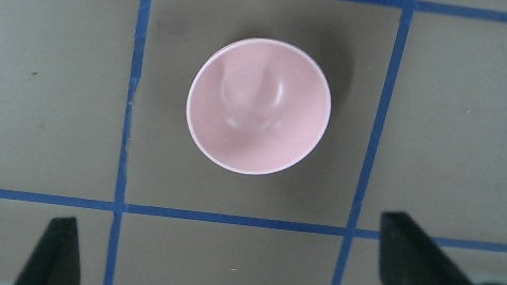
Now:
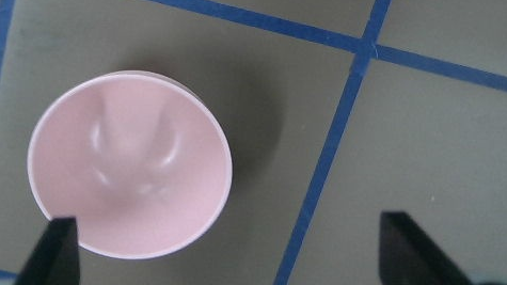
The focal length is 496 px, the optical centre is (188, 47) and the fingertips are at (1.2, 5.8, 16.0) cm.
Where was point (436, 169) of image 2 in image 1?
[468, 89]
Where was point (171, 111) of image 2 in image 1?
[274, 66]
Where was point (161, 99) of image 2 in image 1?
[266, 59]
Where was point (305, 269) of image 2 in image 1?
[378, 178]
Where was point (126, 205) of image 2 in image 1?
[246, 140]
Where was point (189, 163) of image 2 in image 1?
[292, 102]
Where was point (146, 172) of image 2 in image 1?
[258, 114]
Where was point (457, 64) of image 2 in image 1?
[477, 8]
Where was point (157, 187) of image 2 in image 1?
[268, 124]
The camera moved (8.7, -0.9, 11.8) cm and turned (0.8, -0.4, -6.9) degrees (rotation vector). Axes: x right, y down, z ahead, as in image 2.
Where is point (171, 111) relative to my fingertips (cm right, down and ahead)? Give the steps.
Same point in image 1: (274, 66)
Lens distortion: small
Without the rotation = (274, 66) rotated by (-0.8, 0.4, 6.9) degrees = (274, 83)
Shift in x = 274 - 171 = 103 px
Pixels from centre = 274 - 188 = 86 px
Depth = (focal length · move right - pixels from centre · move ahead) / shift = (496 · 8.7 - 86 · 11.8) / 103 = (4315.2 - 1014.8) / 103 = 3300.4 / 103 = 32.0 cm
Right of the camera = (x - centre x) · depth / focal length = (171 - 188) · 32.0 / 496 = -1.1 cm
Down from the camera = (y - centre y) · depth / focal length = (111 - 47) · 32.0 / 496 = 4.1 cm
From the fingertips = (right, down, depth) - fingertips = (-1.1, 4.1, 32.0) - (1.2, 5.8, 16.0) = (-2.3, -1.7, 16.0) cm
Is that point where the fingertips would close? no
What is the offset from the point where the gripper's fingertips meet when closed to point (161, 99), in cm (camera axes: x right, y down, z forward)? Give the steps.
Same point in image 1: (266, 59)
Lens distortion: small
Without the rotation = (266, 59) rotated by (-0.8, 0.4, 6.9) degrees = (267, 75)
Shift in x = 267 - 161 = 106 px
Pixels from centre = 267 - 188 = 79 px
Depth = (focal length · move right - pixels from centre · move ahead) / shift = (496 · 8.7 - 79 · 11.8) / 106 = (4315.2 - 932.2) / 106 = 3383 / 106 = 31.9 cm
Right of the camera = (x - centre x) · depth / focal length = (161 - 188) · 31.9 / 496 = -1.7 cm
Down from the camera = (y - centre y) · depth / focal length = (99 - 47) · 31.9 / 496 = 3.3 cm
From the fingertips = (right, down, depth) - fingertips = (-1.7, 3.3, 31.9) - (1.2, 5.8, 16.0) = (-2.9, -2.5, 15.9) cm
Is that point where the fingertips would close? no
